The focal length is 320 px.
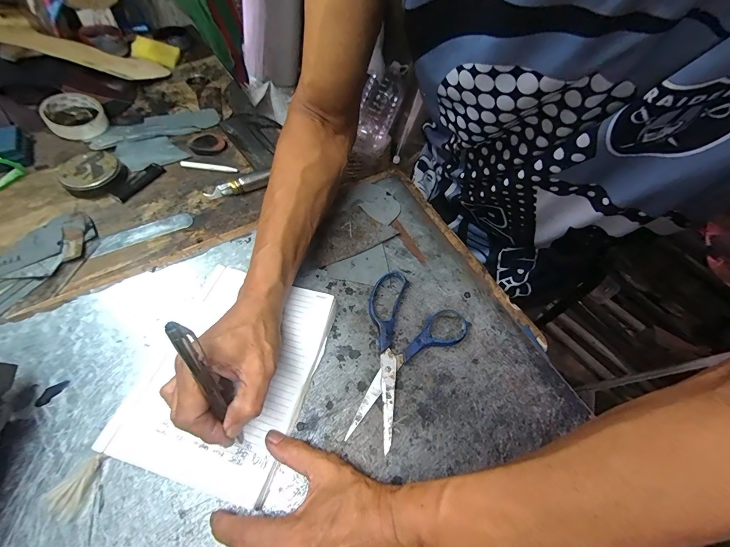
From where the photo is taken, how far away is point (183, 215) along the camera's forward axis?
451mm

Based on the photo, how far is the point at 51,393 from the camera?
0.30 m

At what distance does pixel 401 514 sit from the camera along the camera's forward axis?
0.23 meters

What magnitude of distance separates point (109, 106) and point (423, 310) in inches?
27.02

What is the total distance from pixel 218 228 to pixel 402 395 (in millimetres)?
327

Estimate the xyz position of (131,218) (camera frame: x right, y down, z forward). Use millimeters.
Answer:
(-323, -77, 447)

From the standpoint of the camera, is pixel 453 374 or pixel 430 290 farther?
pixel 430 290

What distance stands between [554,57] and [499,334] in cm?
25.8

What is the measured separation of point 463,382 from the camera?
0.33 meters

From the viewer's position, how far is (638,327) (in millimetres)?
1337

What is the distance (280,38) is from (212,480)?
1.93 metres

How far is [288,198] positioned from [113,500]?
0.981ft

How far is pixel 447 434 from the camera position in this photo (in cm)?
30.3

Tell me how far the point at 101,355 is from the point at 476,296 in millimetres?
402

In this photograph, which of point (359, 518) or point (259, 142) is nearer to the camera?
point (359, 518)

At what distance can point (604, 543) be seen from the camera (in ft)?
0.54

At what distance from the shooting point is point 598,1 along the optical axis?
154 millimetres

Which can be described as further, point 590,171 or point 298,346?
point 298,346

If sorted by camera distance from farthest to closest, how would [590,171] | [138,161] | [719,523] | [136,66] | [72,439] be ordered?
[136,66] > [138,161] > [72,439] > [590,171] > [719,523]

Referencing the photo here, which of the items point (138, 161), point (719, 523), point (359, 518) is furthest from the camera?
point (138, 161)

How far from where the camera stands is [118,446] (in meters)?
0.28

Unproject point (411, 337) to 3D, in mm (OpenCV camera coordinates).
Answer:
(50, 69, 351)

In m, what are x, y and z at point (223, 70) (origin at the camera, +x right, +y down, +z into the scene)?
(-0.306, -0.439, 0.697)
